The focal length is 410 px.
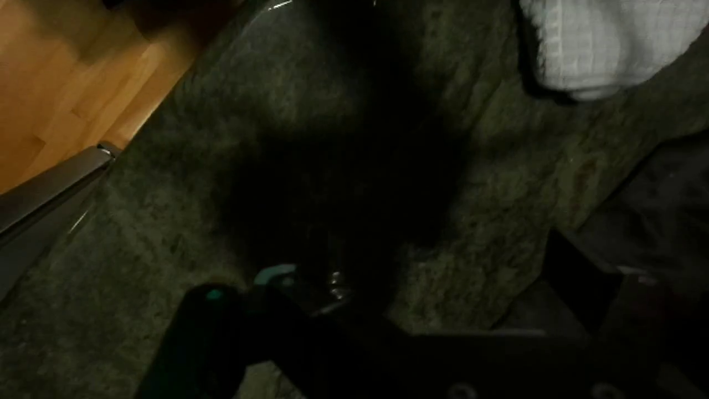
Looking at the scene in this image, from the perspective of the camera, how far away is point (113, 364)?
452mm

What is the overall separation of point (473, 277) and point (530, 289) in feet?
0.237

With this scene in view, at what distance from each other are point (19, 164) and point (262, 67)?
1.267 metres

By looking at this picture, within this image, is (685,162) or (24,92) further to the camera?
(24,92)

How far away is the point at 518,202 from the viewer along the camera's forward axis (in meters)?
0.471

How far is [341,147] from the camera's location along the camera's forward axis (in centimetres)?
40.8

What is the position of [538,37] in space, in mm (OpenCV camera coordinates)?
(164, -148, 369)

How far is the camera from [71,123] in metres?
1.216

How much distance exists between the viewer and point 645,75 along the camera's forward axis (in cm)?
38.6

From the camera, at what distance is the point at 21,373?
43.8 cm

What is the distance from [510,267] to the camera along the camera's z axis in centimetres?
49.9

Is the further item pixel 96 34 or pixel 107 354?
pixel 96 34

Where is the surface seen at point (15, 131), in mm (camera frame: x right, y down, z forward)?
(-1001, -204, 1193)

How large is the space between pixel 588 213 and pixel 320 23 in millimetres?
384

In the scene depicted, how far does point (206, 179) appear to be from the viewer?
1.298 feet

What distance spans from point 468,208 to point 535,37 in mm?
184

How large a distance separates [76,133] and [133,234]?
1060 mm

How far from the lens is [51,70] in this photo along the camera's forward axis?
1.154 metres

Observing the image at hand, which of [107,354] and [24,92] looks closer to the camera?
[107,354]

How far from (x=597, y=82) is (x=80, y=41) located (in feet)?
4.278

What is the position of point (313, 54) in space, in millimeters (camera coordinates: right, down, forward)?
(-40, -134, 372)
